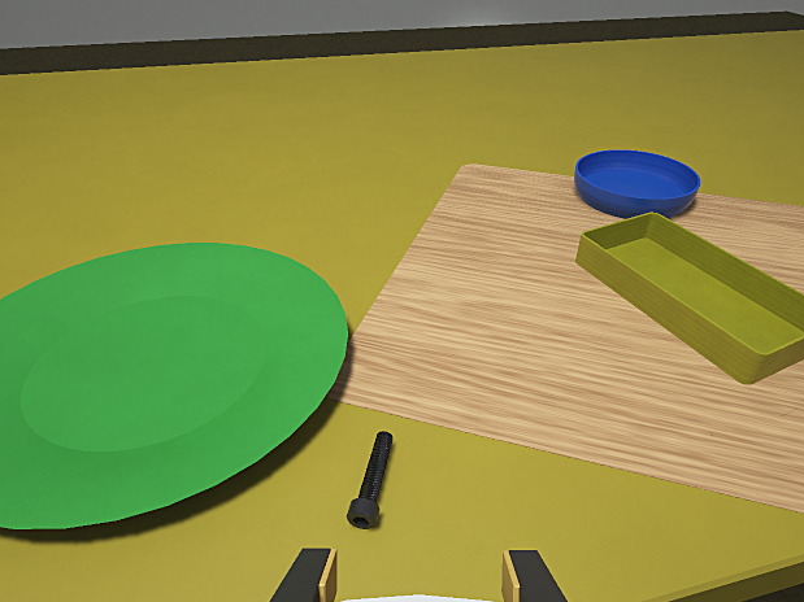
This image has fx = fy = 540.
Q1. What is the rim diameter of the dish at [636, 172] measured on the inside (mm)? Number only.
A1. 94

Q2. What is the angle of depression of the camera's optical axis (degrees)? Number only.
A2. 36

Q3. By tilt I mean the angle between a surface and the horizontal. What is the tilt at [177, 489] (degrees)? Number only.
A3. 10

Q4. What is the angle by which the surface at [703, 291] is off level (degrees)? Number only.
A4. 0

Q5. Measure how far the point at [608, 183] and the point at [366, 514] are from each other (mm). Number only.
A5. 372

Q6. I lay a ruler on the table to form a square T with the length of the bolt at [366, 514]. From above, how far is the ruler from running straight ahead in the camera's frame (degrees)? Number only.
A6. 79

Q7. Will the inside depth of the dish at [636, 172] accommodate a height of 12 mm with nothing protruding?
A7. yes

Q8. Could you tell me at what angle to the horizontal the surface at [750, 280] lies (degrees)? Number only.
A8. 90

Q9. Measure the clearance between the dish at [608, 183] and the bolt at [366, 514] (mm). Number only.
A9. 276

